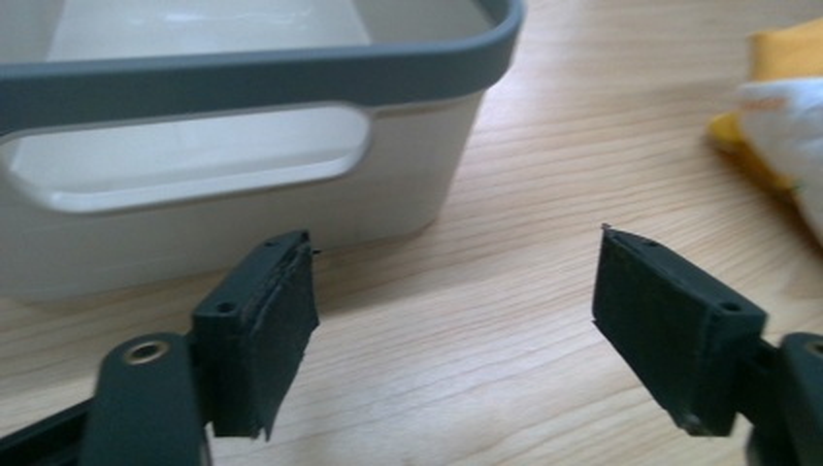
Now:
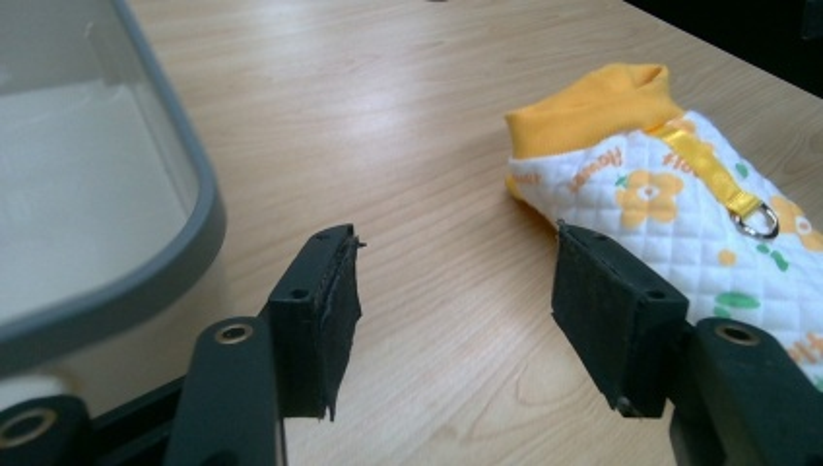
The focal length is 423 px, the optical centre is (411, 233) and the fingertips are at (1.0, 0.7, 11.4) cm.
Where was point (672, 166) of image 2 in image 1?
out of view
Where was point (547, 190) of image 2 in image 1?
[790, 117]
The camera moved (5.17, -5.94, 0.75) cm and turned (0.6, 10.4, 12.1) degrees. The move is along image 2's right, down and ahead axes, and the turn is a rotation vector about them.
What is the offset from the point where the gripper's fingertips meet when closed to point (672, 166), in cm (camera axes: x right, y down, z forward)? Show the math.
Match in image 1: out of view, so can't triangulate
Estimated depth ~ 19.0 cm
Right of the camera = (x - centre x) * depth / focal length = (672 - 411) * 19.0 / 423 = 11.7 cm
Down from the camera = (y - centre y) * depth / focal length = (166 - 233) * 19.0 / 423 = -3.0 cm
From the fingertips = (right, down, depth) - fingertips = (11.7, -3.0, 19.0) - (1.0, 0.7, 11.4) = (10.7, -3.7, 7.6) cm
If I closed now, would that point be between the fingertips? no
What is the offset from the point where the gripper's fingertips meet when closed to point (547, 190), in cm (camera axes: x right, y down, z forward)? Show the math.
Match in image 1: (790, 117)
Lens distortion: small
Corrected for the turn = (790, 117) rotated by (-0.6, -10.4, -12.1) degrees = (643, 76)
Shift in y = 76 - 190 = -114 px
Pixels from centre = 76 - 233 = -157 px
Depth = (focal length * move down - pixels from centre * move ahead) / shift = (423 * (-5.94) - (-157) * 0.75) / (-114) = (-2512.62 - (-117.75)) / (-114) = -2394.87 / (-114) = 21.0 cm
Right of the camera = (x - centre x) * depth / focal length = (547 - 411) * 21.0 / 423 = 6.8 cm
Down from the camera = (y - centre y) * depth / focal length = (190 - 233) * 21.0 / 423 = -2.1 cm
From the fingertips = (right, down, depth) - fingertips = (6.8, -2.1, 21.0) - (1.0, 0.7, 11.4) = (5.8, -2.8, 9.6) cm
If I closed now, would that point be between the fingertips? no
